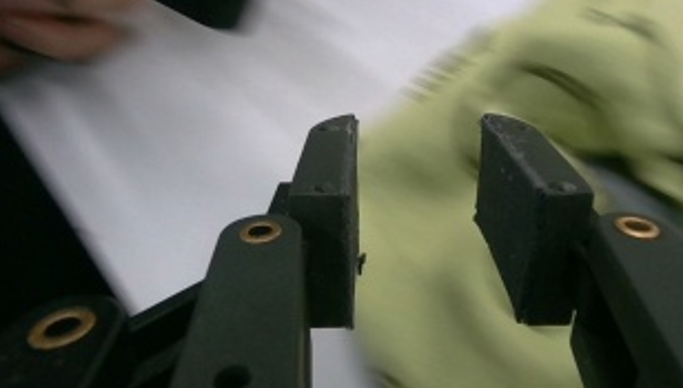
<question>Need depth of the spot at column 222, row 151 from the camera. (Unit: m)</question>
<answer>It's 0.198 metres away.</answer>
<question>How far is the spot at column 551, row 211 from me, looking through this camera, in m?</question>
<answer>I'd estimate 0.073 metres.</answer>
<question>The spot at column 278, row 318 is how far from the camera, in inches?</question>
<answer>Estimated at 2.3 inches.</answer>
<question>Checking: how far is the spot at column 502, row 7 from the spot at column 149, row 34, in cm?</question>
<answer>approx 17.9 centimetres</answer>
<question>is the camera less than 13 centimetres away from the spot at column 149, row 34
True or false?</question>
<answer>false</answer>
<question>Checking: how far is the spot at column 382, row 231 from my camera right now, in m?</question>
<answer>Depth: 0.159 metres.</answer>
